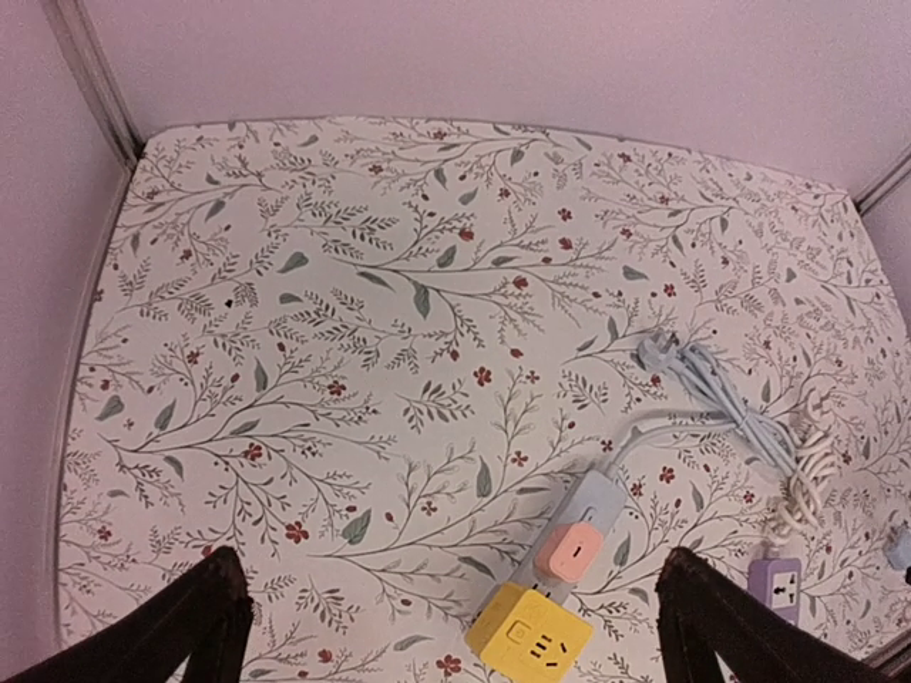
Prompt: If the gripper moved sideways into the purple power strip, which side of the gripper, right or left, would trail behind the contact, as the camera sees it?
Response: left

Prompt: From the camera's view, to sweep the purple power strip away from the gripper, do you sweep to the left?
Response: no

